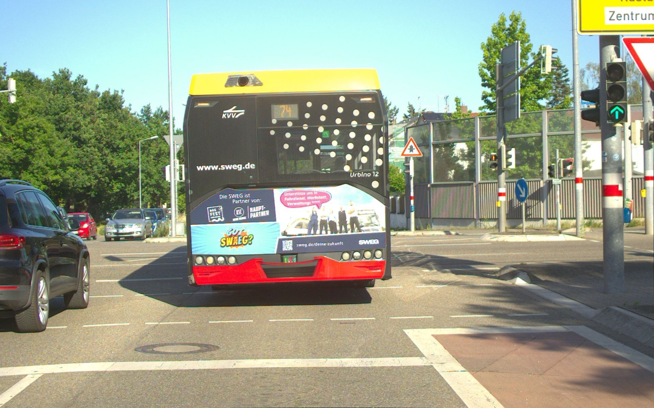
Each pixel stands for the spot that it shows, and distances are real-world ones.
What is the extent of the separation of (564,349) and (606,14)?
604cm

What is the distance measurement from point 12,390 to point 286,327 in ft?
14.5

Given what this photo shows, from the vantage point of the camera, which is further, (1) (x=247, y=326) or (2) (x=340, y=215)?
(2) (x=340, y=215)

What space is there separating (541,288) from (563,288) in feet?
1.03

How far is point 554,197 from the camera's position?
2082 inches

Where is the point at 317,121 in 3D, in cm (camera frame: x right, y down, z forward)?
(-9, -94, 1405)

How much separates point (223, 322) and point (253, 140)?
7.34ft

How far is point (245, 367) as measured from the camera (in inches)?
386

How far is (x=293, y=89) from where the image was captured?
1403cm

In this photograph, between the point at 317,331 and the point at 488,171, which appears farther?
the point at 488,171

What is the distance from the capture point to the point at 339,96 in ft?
45.9

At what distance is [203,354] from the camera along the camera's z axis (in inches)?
425

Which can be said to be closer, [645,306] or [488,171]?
[645,306]

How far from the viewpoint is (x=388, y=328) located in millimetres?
12663

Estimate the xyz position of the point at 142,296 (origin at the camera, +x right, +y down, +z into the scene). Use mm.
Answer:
(-2655, 1404, 17012)

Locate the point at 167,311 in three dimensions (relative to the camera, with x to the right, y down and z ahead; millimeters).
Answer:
(-1985, 1401, 14702)

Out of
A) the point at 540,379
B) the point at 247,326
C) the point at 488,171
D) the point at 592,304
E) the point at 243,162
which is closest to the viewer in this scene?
the point at 540,379

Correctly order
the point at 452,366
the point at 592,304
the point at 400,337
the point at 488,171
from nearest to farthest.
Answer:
the point at 452,366 → the point at 400,337 → the point at 592,304 → the point at 488,171

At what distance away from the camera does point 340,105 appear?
1406cm

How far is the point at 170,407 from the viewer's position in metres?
8.19

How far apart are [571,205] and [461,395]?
147 ft

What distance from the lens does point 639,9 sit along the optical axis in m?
15.5

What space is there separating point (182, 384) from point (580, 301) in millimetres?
7684
